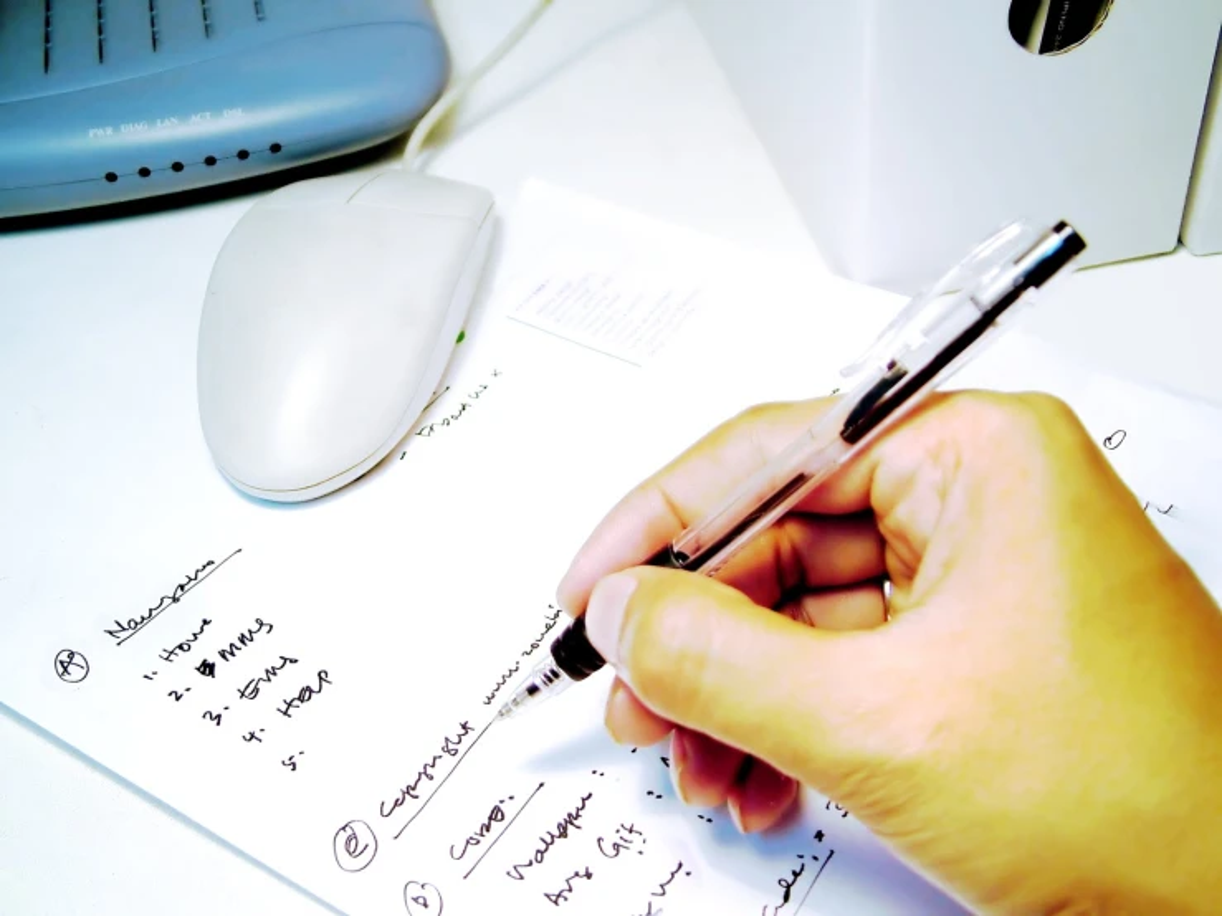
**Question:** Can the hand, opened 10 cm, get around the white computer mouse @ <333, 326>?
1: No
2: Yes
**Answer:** 2

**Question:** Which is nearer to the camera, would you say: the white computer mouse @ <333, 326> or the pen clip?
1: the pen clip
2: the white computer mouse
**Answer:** 1

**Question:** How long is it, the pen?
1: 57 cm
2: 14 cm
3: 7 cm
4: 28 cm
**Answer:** 2

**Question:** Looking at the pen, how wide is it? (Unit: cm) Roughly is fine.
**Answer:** 1 cm

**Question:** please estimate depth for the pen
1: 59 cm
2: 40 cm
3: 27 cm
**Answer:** 3

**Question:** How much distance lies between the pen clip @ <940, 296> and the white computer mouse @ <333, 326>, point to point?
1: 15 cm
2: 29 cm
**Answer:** 1

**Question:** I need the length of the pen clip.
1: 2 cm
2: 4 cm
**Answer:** 2

